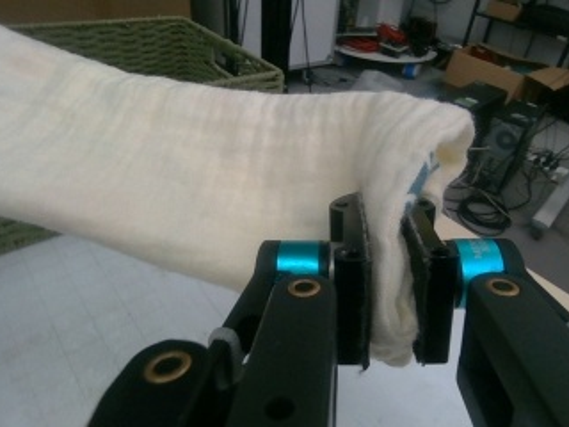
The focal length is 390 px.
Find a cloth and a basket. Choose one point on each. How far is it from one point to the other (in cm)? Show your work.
Cloth: pixel (173, 169), depth ≈ 13.4 cm
Basket: pixel (152, 47), depth ≈ 57.4 cm
Offset in the image plane ≈ 32.1 cm
Depth offset = 57.4 − 13.4 = 44.0 cm
Distance = √(offset in the image plane² + depth offset²) = √(32.1² + 44.0²) = 54.5 cm
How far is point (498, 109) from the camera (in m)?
1.75
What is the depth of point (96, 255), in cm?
35.5
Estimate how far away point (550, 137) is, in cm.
228.4
